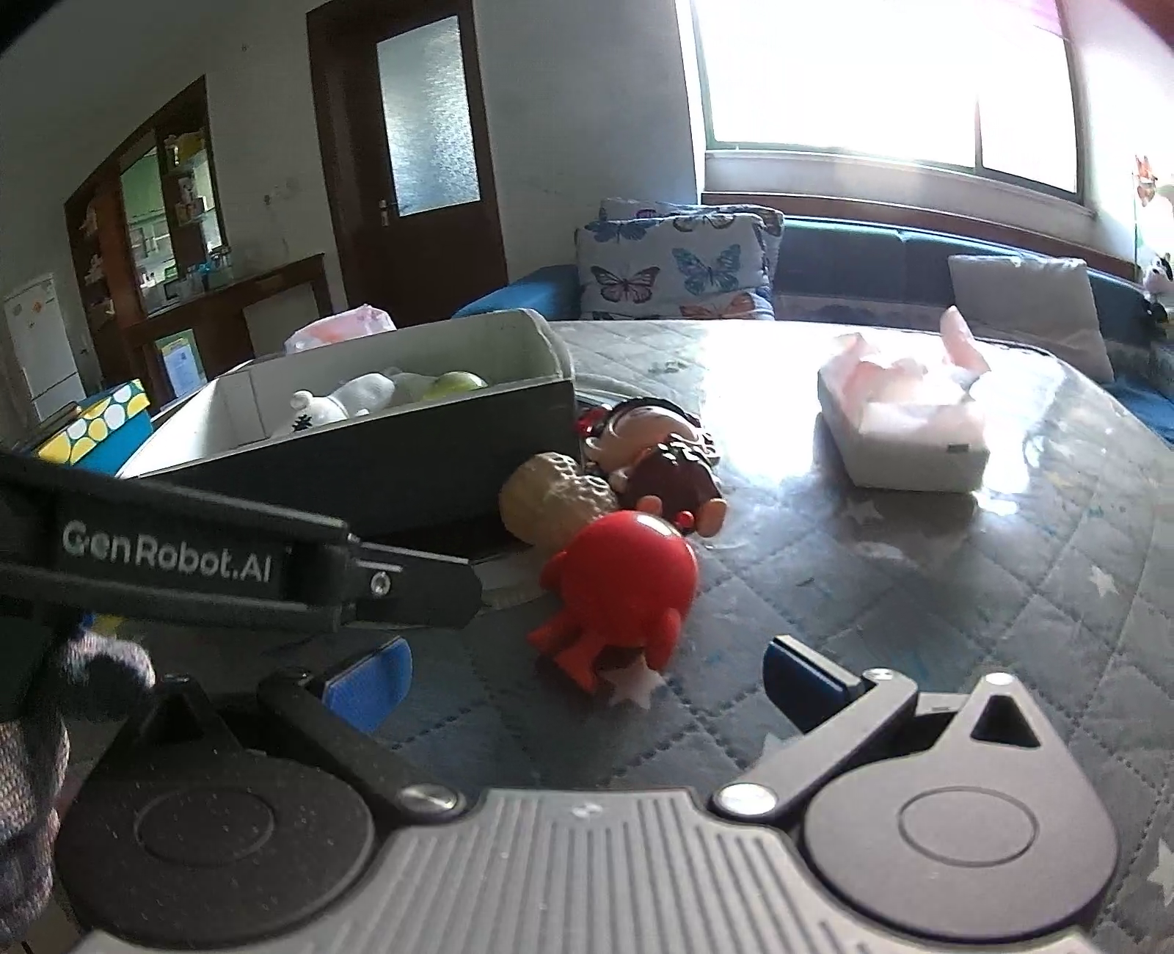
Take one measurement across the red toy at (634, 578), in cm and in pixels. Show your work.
Real size ≈ 6.2 cm
Opposite edges: (561, 667), (675, 530)
Size in the image = √((675 - 561)² + (667 - 530)²) = 178 px
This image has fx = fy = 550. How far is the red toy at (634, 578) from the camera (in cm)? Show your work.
Distance = focal length × real size / size in the image = 550 × 6.2 / 178 = 19.2 cm
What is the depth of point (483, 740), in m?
0.174
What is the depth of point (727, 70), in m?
1.955
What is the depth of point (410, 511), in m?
0.286
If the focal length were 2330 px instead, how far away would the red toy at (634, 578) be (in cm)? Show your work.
Distance = focal length × real size / size in the image = 2330 × 6.2 / 178 = 81.2 cm
